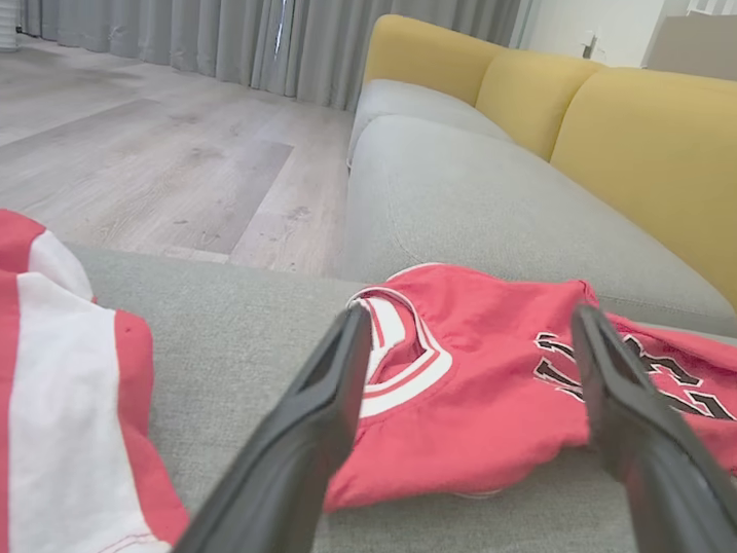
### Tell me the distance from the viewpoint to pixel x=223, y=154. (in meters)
It's about 1.966 meters away.

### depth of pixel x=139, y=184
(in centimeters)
Close to 153.6 centimeters.

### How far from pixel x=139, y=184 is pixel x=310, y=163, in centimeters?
71.8 centimeters

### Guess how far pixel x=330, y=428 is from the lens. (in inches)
3.1 inches or so.

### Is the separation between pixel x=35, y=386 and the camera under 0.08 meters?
No

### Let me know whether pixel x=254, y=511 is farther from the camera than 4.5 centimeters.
Yes

